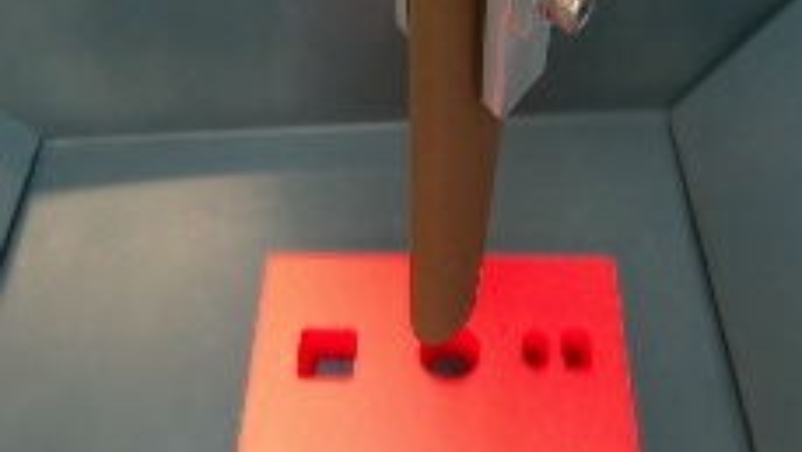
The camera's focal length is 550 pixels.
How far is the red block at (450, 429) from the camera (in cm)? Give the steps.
Actual size ≈ 22.7 cm
Edges: (243, 429), (635, 429)
Size in pixels = 635 - 243 = 392 px
Distance from the camera = focal length * actual size / size in pixels = 550 * 22.7 / 392 = 31.8 cm
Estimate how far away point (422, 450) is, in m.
0.310
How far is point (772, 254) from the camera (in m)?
0.371
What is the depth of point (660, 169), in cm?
44.8
